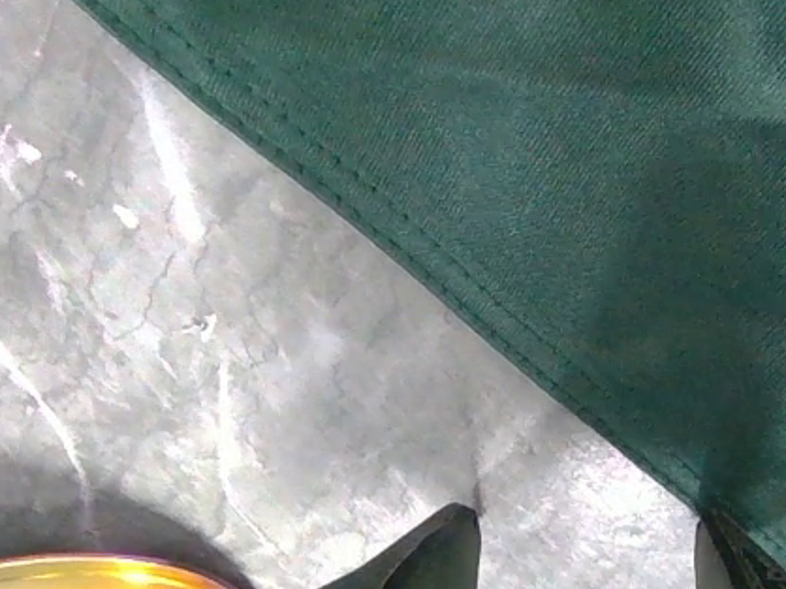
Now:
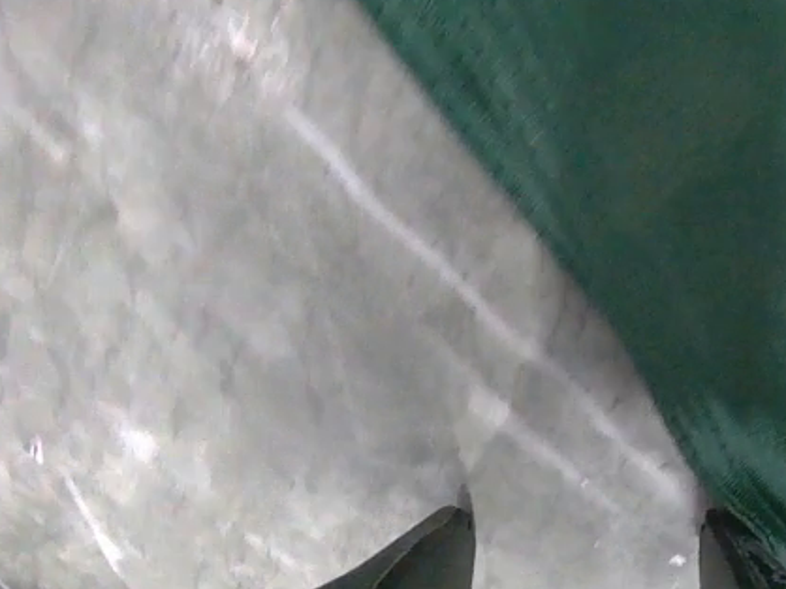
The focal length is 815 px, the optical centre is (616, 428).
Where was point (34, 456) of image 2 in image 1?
[199, 333]
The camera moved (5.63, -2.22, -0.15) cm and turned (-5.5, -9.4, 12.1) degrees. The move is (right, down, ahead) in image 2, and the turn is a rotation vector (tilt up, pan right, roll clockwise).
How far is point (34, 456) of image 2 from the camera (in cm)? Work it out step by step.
Same point in image 1: (199, 333)
Lens distortion: too large to triangulate
Estimated depth ≈ 14.8 cm
